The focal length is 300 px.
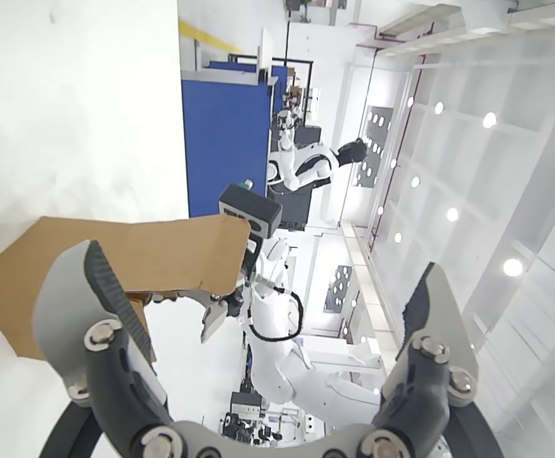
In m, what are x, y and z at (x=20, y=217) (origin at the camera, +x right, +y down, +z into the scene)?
(-0.200, -0.009, 0.223)

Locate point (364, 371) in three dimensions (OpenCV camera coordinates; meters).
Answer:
(1.944, 3.160, 6.465)

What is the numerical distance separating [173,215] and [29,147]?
0.32 meters

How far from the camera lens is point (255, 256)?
1.307 feet

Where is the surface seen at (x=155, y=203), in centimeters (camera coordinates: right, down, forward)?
(-19.1, -4.0, 47.0)

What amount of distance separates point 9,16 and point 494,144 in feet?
20.23

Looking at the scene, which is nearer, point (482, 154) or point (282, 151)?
point (282, 151)

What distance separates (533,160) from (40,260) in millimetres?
5677

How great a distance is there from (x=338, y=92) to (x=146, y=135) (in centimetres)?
729.3

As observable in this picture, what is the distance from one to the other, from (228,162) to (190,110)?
0.21 m

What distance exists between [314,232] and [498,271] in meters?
3.65

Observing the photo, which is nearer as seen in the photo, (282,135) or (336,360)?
(282,135)

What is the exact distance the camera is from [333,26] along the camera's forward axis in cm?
655.3

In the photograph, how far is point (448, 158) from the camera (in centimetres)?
586.3

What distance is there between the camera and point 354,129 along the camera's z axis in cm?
715.6

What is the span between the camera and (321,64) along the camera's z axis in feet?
22.18

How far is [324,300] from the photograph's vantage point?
741.3cm

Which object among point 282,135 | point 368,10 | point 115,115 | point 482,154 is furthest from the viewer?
point 368,10

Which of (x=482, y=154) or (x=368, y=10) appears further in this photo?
(x=368, y=10)

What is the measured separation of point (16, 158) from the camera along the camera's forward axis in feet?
0.71

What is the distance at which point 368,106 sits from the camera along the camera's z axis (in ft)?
23.00

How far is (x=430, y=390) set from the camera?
0.239 ft

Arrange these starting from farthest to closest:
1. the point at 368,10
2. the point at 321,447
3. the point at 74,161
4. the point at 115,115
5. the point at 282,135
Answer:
the point at 368,10, the point at 282,135, the point at 115,115, the point at 74,161, the point at 321,447
